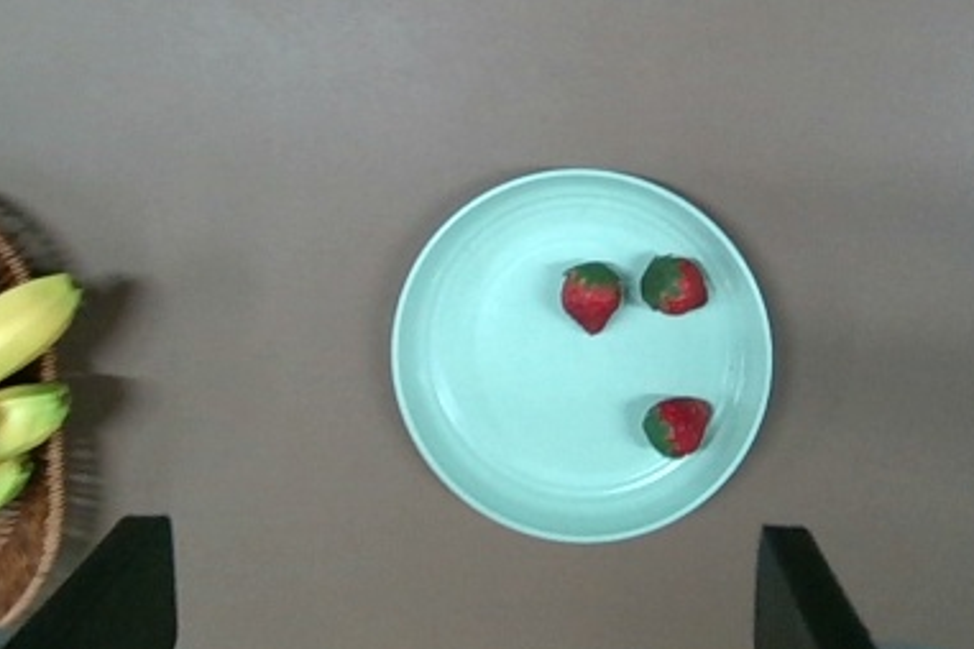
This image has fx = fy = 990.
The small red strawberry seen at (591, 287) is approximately 0.03 m in width.
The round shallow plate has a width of 0.20 m.
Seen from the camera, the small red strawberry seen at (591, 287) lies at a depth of 0.51 m.
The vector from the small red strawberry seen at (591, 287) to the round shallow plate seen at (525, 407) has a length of 0.08 m.
